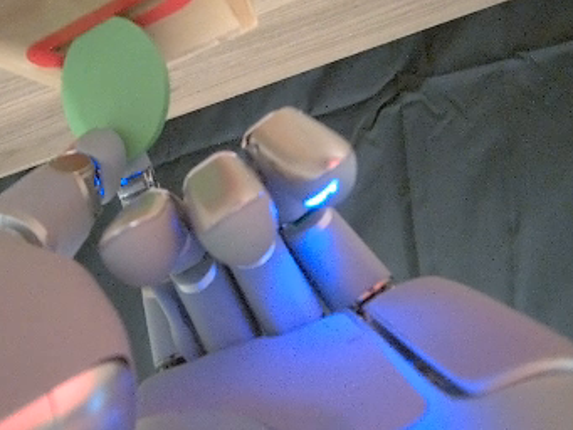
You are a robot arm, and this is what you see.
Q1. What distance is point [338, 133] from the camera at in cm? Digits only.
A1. 51.3

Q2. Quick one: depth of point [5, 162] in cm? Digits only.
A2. 47.8

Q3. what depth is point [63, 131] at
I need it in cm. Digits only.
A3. 43.6

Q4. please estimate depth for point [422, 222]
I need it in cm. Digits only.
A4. 51.8

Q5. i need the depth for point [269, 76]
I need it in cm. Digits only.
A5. 47.5

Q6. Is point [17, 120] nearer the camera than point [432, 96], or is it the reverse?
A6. point [17, 120]

